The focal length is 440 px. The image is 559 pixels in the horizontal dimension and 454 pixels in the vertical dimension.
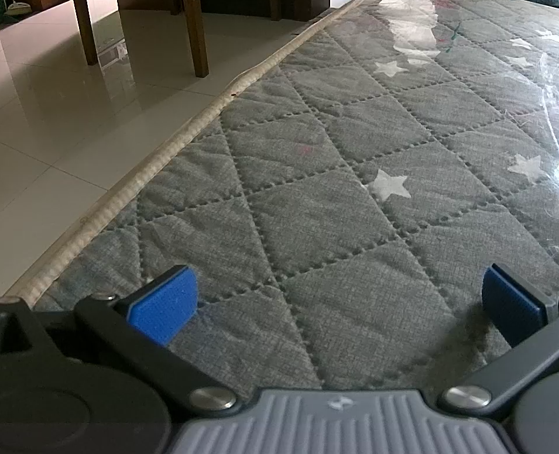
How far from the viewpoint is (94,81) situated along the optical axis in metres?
1.846

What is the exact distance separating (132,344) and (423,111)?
8.44 inches

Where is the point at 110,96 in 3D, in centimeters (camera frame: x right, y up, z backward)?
(-73.2, 52.8, -170.9)

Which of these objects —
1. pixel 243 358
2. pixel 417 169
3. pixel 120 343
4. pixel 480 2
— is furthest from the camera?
pixel 480 2

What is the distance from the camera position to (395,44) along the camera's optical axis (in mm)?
312

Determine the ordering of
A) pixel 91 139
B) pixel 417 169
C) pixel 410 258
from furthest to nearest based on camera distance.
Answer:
1. pixel 91 139
2. pixel 417 169
3. pixel 410 258

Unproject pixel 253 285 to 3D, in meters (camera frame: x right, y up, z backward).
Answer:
(-0.010, -0.022, -0.165)

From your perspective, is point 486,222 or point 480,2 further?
point 480,2

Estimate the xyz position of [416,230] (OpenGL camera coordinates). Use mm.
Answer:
(57, -2, -177)

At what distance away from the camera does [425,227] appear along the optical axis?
177 millimetres

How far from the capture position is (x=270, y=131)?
23.6cm

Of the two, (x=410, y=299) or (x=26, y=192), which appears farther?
(x=26, y=192)

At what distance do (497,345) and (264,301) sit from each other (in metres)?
0.085

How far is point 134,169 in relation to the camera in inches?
8.76

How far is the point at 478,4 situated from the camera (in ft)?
1.264

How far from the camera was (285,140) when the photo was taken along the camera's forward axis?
0.229 meters

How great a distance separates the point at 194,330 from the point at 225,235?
0.047 m

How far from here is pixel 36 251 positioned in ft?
3.707

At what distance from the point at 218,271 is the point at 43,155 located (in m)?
1.571

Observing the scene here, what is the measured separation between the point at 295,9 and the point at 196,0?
803 millimetres

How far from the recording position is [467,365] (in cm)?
13.1

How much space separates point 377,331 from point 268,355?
0.124 ft

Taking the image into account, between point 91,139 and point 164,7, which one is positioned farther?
point 164,7
